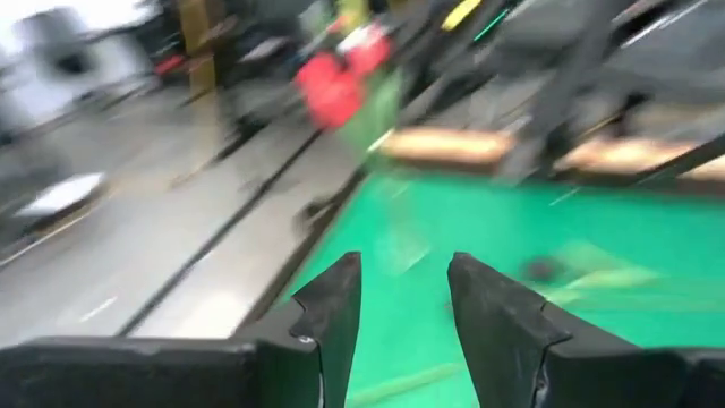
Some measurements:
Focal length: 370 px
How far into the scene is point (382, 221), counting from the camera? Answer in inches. 26.2in
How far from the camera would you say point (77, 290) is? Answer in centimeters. 188.7cm
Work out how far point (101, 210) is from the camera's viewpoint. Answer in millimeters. 2466mm
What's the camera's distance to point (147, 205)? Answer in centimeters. 240.5cm
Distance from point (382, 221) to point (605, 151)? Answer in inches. 17.2in
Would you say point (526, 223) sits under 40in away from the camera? yep
